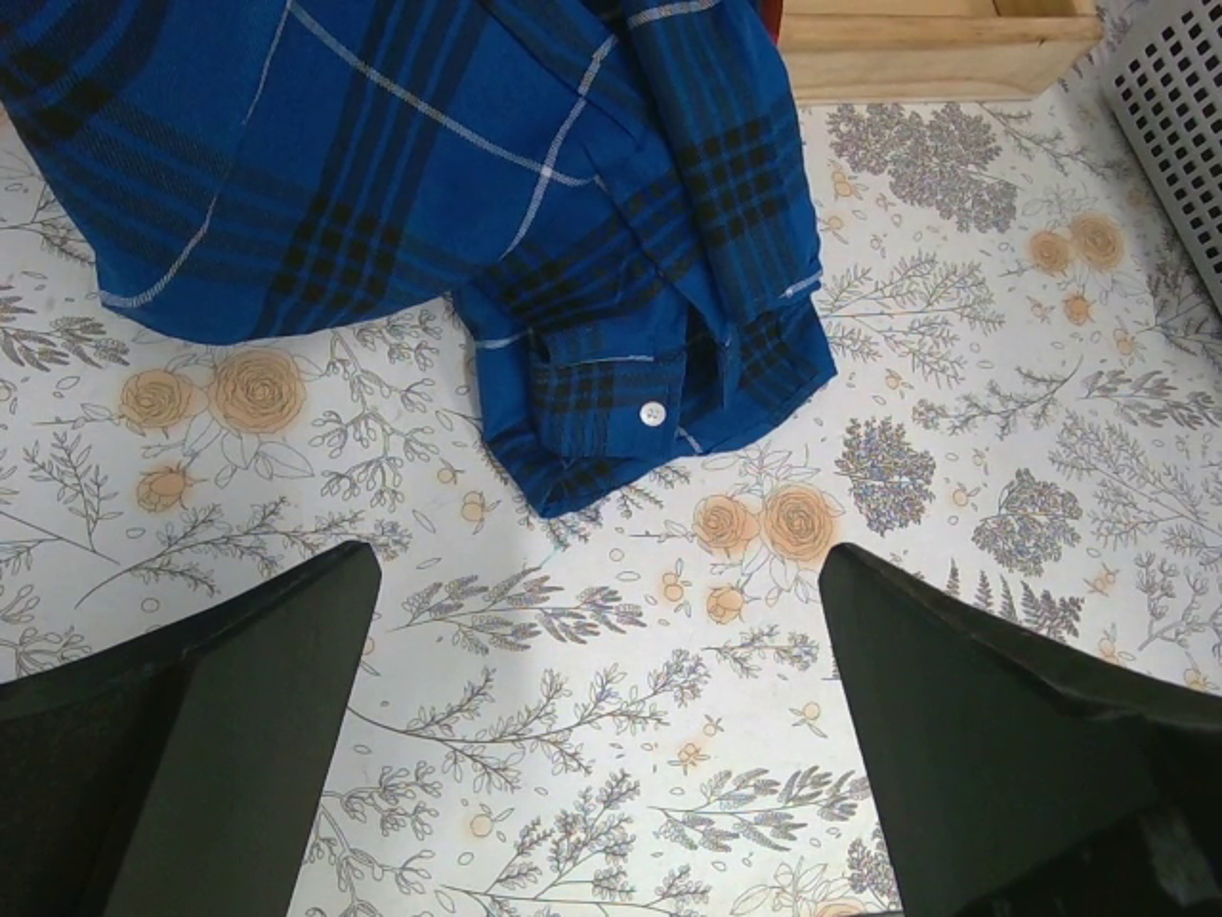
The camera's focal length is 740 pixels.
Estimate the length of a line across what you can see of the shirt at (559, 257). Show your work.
Actual size ≈ 25.5 cm
Edge pixels: (98, 257), (818, 257)
Size in the image = 818 − 98 = 720 px
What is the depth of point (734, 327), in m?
0.317
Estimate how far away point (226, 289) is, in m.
0.222
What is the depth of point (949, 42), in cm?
40.6
